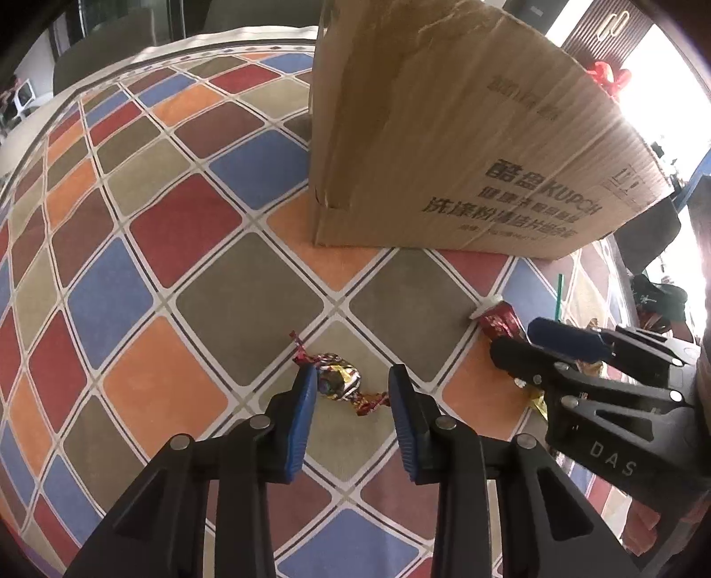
**Question:** Which is closer: the surface at column 568, row 339, the surface at column 257, row 105?
**Answer:** The surface at column 568, row 339

**Question:** Depth of the surface at column 396, row 500 from the viewer? Give it in centimetres. Roughly is fine. Say it as you would aloud.
**Answer:** Thirteen centimetres

**Question:** Of the surface at column 251, row 335 and the surface at column 394, row 183, which sits deeper in the scene?
**Answer:** The surface at column 251, row 335

**Question:** What's the z-distance of the surface at column 280, row 353 from the camera? Give it in centimetres. Roughly is fine. Say it as you would aloud.
**Answer:** Fourteen centimetres

